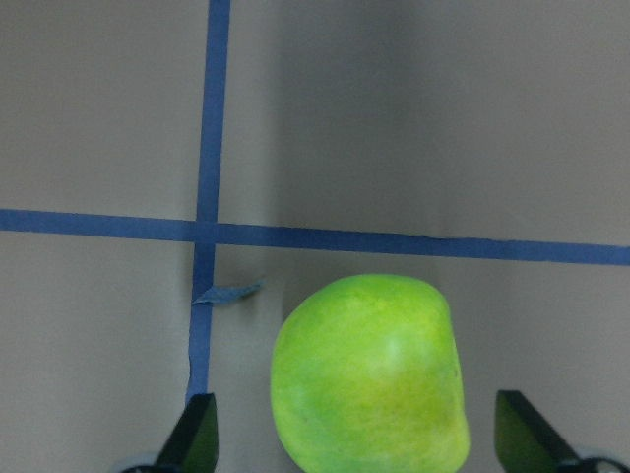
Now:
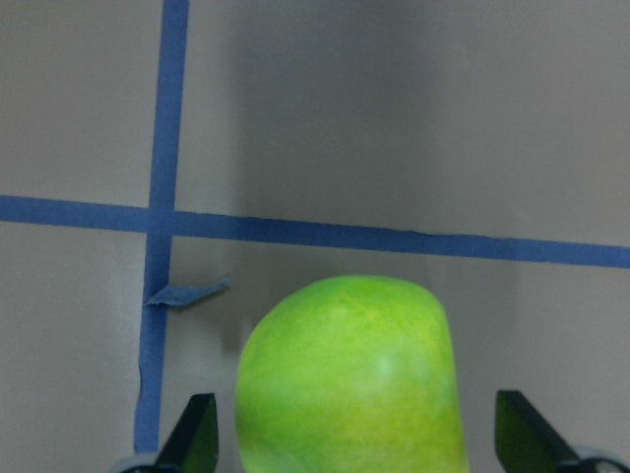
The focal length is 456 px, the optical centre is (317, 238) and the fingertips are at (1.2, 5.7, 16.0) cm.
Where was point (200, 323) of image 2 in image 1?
[240, 318]
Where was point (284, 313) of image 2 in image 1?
[310, 306]
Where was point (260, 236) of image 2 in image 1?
[290, 242]
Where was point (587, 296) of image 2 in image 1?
[585, 291]
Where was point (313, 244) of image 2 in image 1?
[335, 249]
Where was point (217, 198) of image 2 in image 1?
[253, 211]
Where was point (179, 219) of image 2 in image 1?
[222, 230]
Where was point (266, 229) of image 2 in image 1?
[295, 236]
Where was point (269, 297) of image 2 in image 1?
[298, 294]
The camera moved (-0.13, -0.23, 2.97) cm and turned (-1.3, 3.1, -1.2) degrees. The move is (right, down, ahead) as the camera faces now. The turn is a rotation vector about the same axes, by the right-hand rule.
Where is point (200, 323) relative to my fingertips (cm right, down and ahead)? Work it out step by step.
Match in image 1: (240, 318)
Lens distortion: small
With the camera's turn undone = (240, 318) rotated by (1.3, -3.1, 1.2) degrees = (213, 306)
Parallax in y = 306 − 323 = -17 px
Pixels from centre = 306 − 238 = 68 px
Depth = (focal length × move down − pixels from centre × move ahead) ÷ parallax = (456 × (-0.23) − 68 × 2.97) ÷ (-17) = (-104.88 − 201.96) ÷ (-17) = -306.84 ÷ (-17) = 18.0 cm
Right of the camera = (x − centre x) × depth ÷ focal length = (200 − 317) × 18.0 ÷ 456 = -4.6 cm
Down from the camera = (y − centre y) × depth ÷ focal length = (323 − 238) × 18.0 ÷ 456 = 3.4 cm
Offset = (right, down, depth) − fingertips = (-4.6, 3.4, 18.0) − (1.2, 5.7, 16.0) = (-5.8, -2.3, 2.0) cm
Is that point where the fingertips would close? no
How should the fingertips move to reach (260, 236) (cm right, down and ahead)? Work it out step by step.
Match in image 1: (290, 242)
Lens distortion: small
With the camera's turn undone = (290, 242) rotated by (1.3, -3.1, 1.2) degrees = (265, 231)
Parallax in x = 265 − 260 = 5 px, too small to triangulate
Depth by eye ≈ 18.8 cm
Right of the camera = (x − centre x) × depth ÷ focal length = (260 − 317) × 18.8 ÷ 456 = -2.4 cm
Down from the camera = (y − centre y) × depth ÷ focal length = (236 − 238) × 18.8 ÷ 456 = -0.1 cm
Offset = (right, down, depth) − fingertips = (-2.4, -0.1, 18.8) − (1.2, 5.7, 16.0) = (-3.6, -5.8, 2.8) cm
Is that point where the fingertips would close? no
